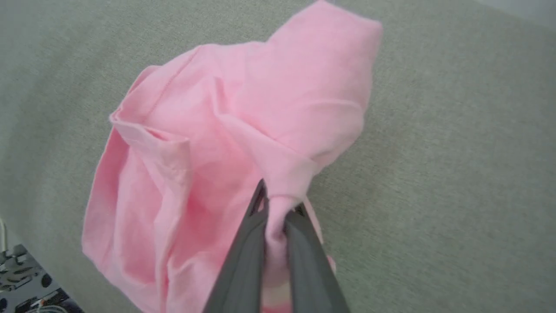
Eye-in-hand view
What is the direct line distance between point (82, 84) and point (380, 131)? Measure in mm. 286 mm
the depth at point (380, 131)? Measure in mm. 176 mm
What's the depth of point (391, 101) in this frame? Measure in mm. 186 mm
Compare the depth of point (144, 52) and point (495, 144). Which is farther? point (144, 52)
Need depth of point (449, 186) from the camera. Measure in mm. 160 mm
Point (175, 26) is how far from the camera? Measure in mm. 224 mm
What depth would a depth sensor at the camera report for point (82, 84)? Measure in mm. 207 mm
